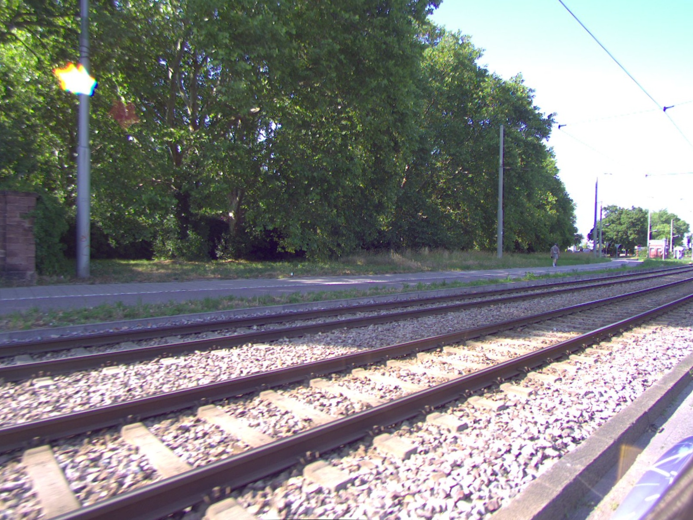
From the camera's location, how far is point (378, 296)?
11.7m

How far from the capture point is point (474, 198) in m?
42.9

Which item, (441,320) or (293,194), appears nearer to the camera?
(441,320)

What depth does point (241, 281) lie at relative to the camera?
1341 cm

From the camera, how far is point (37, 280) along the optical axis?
10.8 metres

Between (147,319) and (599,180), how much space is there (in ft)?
193

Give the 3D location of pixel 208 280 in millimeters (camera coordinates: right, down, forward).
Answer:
(-4371, 616, 13363)

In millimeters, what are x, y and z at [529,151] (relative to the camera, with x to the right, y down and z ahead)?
(14707, -8401, 35744)

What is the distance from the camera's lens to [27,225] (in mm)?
10493

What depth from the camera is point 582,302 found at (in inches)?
487

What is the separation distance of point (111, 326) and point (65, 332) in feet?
2.23

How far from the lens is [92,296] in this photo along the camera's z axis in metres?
9.22

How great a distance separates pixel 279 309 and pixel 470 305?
14.7 feet

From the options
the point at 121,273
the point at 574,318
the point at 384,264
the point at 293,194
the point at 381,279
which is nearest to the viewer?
the point at 574,318

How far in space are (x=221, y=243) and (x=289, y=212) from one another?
40.0 feet

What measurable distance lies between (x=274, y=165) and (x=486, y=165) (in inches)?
1054

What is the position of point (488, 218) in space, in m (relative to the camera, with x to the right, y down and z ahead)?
(13.86, -3.95, 43.07)

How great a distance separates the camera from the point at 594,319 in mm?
9317

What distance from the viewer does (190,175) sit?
19.2 meters

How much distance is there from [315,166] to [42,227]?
1038cm

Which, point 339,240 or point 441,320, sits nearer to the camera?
point 441,320

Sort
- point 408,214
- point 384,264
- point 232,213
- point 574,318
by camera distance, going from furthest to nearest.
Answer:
1. point 408,214
2. point 232,213
3. point 384,264
4. point 574,318

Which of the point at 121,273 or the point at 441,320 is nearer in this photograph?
the point at 441,320
